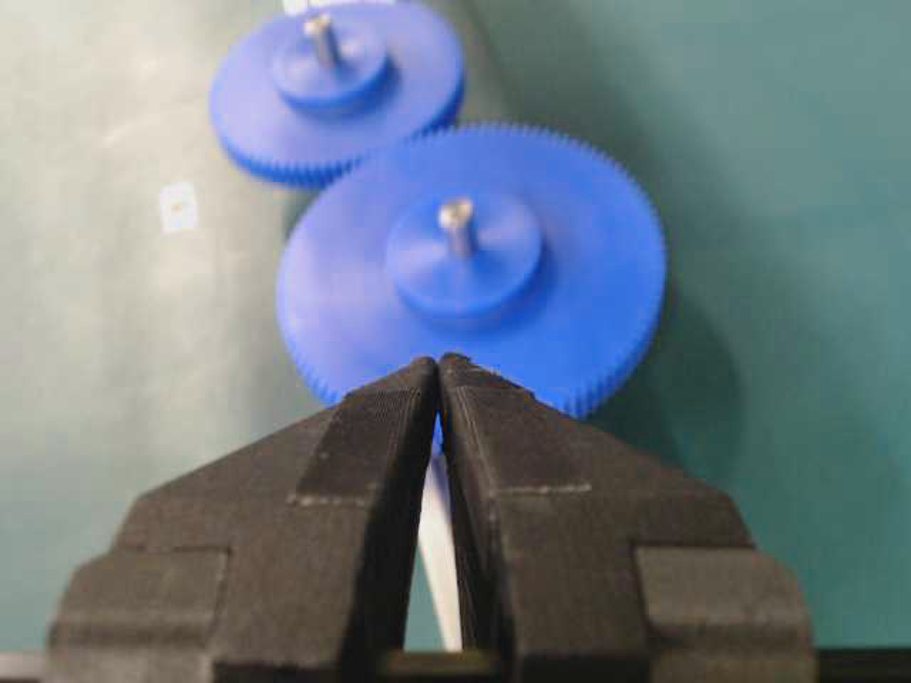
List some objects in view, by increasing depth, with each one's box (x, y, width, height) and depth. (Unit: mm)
metal screw: [438, 198, 39, 61], 331 mm
blue plastic gear: [276, 125, 390, 292], 342 mm
metal screw: [303, 13, 39, 55], 403 mm
blue plastic gear: [209, 3, 255, 185], 416 mm

